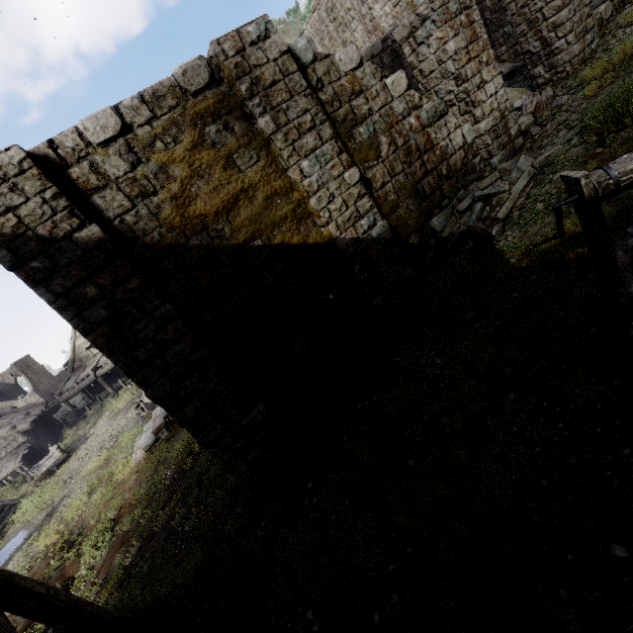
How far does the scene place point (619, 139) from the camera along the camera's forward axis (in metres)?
6.00

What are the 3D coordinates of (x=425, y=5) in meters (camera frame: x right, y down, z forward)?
(2.56, -7.29, 7.41)

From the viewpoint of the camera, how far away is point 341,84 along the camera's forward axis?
681 centimetres

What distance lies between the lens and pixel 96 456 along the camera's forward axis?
1700 cm

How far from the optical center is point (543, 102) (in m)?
9.02

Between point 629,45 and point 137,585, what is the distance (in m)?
17.5

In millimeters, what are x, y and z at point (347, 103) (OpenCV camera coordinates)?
(676, -4625, 6867)

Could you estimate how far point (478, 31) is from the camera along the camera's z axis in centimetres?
785

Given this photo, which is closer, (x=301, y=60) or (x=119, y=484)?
(x=301, y=60)

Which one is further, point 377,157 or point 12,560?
point 12,560

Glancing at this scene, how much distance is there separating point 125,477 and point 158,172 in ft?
43.4

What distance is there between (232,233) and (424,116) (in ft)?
18.6

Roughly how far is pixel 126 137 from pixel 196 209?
4.96 feet

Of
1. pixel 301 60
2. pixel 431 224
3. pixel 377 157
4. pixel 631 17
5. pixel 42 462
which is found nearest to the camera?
pixel 301 60

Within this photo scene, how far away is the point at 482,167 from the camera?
8836 mm

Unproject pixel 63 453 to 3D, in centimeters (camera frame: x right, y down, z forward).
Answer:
(-1689, 916, 2116)

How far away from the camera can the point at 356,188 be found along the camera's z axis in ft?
22.5

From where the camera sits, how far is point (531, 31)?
9.86 meters

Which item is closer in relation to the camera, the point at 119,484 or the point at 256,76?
the point at 256,76

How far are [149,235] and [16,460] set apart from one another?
1070 inches

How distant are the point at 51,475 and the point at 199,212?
22.6 meters

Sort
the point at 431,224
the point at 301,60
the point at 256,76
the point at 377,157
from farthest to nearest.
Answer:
the point at 431,224, the point at 377,157, the point at 301,60, the point at 256,76

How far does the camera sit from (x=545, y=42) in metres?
9.79
